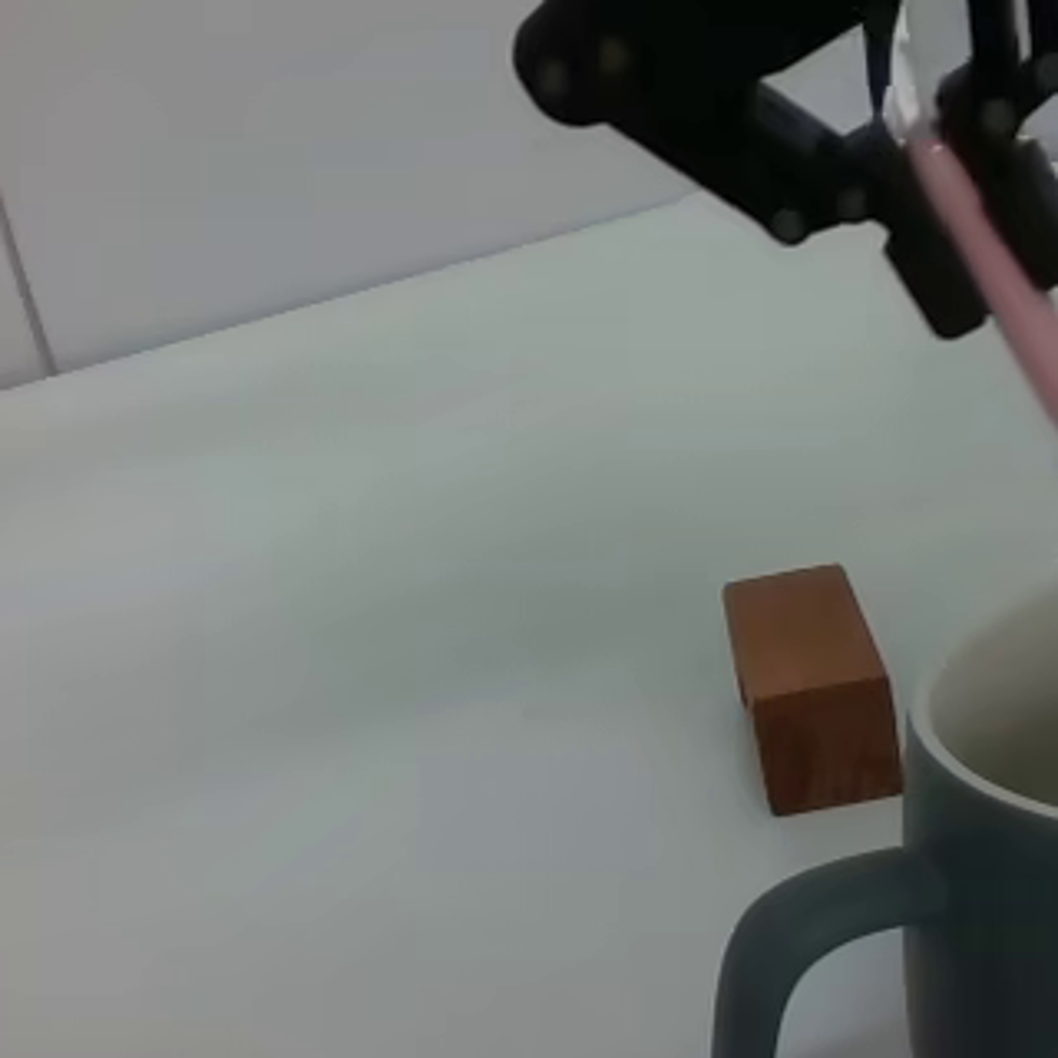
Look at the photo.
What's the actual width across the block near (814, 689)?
0.029 m or so.
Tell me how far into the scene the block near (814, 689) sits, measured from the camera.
Roughly 0.415 m.
